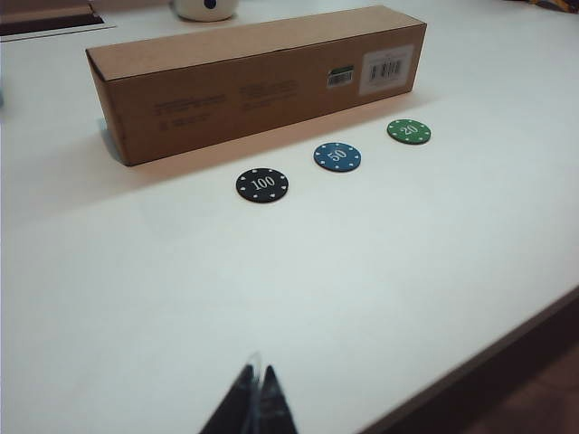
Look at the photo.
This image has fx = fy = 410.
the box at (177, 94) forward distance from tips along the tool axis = 239 millimeters
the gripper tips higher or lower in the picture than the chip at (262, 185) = lower
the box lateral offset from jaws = 80 millimeters to the left
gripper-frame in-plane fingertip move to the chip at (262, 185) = 18 millimeters to the left; 46 millimeters down
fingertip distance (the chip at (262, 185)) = 215 millimeters
